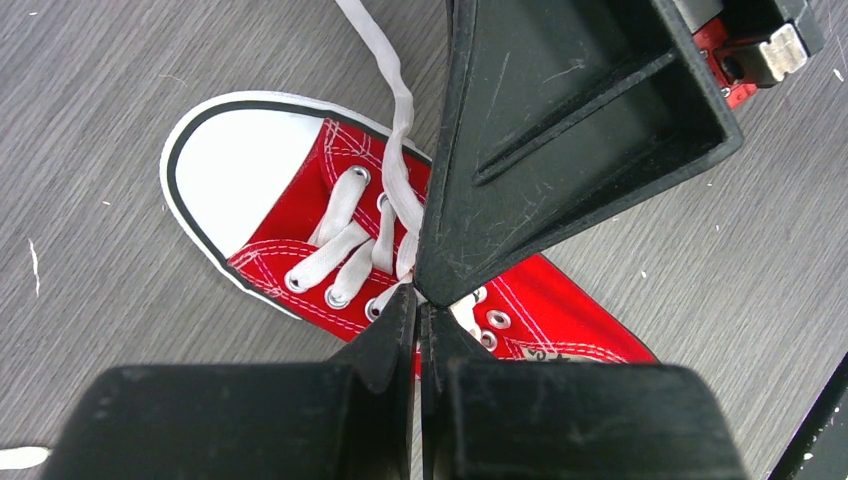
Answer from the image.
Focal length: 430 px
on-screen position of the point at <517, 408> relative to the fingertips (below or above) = below
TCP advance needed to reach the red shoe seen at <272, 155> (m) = 0.05
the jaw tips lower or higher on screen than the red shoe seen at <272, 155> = lower
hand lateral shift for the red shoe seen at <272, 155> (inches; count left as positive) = +2
